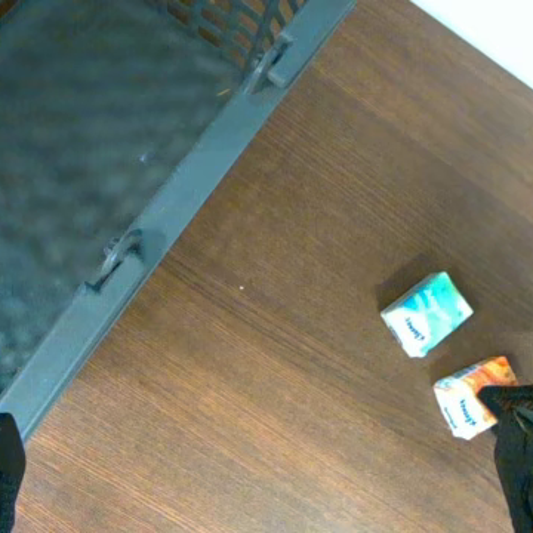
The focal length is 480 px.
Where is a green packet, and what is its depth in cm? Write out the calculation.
Position in the image: (431, 310)
Opposite edges: (397, 338), (458, 291)
Span in the image = sqrt((458 - 397)**2 + (338 - 291)**2) = 77 px
True span ~ 7.7 cm
Depth = focal length * true span / span in the image = 480 * 7.7 / 77 = 48.0 cm
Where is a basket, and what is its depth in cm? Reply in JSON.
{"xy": [19, 132], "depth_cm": 42.4}
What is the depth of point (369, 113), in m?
0.521
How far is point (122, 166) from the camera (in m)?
0.434
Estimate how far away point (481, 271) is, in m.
0.512
